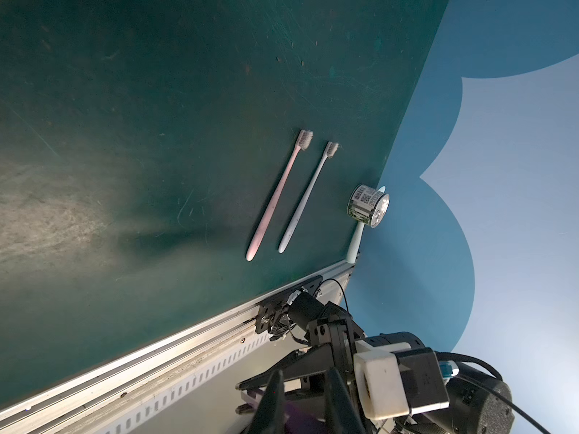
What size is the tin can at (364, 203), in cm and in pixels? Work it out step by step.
True size ≈ 8.2 cm
Opposite edges: (350, 198), (384, 212)
Size in pixels = √((384 − 350)² + (212 − 198)²) = 37 px
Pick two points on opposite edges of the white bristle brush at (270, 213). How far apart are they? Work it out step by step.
True size ≈ 18.5 cm
Opposite edges: (250, 260), (307, 131)
Size in pixels = √((307 − 250)² + (260 − 131)²) = 141 px
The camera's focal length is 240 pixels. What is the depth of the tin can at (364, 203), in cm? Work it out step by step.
Distance from the camera = focal length × true size / size in pixels = 240 × 8.2 / 37 = 53.2 cm
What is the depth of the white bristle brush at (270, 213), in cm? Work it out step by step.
Distance from the camera = focal length × true size / size in pixels = 240 × 18.5 / 141 = 31.5 cm
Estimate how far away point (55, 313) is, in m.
0.196
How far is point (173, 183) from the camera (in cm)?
22.3
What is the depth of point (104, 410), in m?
0.274
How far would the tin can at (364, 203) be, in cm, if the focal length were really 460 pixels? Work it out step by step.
Distance from the camera = focal length × true size / size in pixels = 460 × 8.2 / 37 = 101.9 cm
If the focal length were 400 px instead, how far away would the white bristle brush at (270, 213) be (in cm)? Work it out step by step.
Distance from the camera = focal length × true size / size in pixels = 400 × 18.5 / 141 = 52.5 cm
